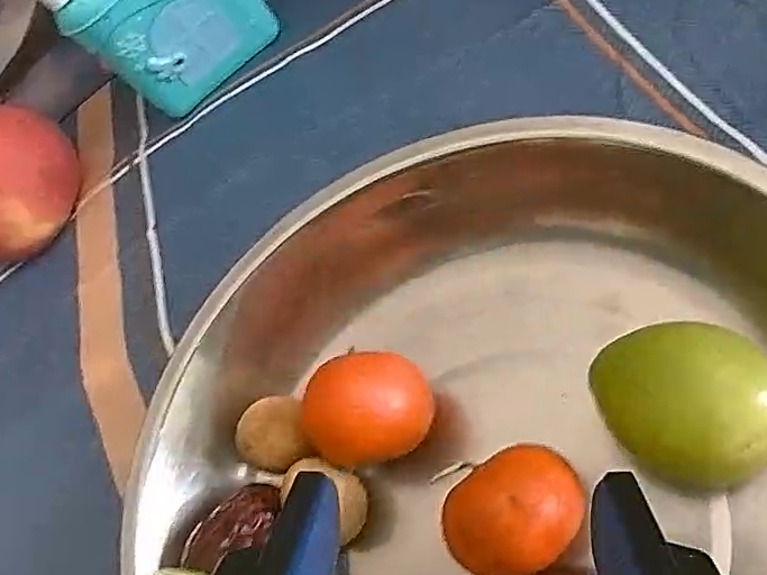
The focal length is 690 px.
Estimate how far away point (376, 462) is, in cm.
18.8
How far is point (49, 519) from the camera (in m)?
0.23
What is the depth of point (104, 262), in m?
0.27
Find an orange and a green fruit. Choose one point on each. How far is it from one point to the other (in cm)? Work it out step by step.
Orange: at (516, 512), depth ≈ 15.2 cm
Green fruit: at (696, 401), depth ≈ 14.9 cm
Gap in the image plane ≈ 4.8 cm
Depth gap = 15.2 − 14.9 = 0.3 cm
Straight-line distance = √(gap in the image plane² + depth gap²) = √(4.8² + 0.3²) = 4.8 cm
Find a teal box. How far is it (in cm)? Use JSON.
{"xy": [172, 10], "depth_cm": 25.2}
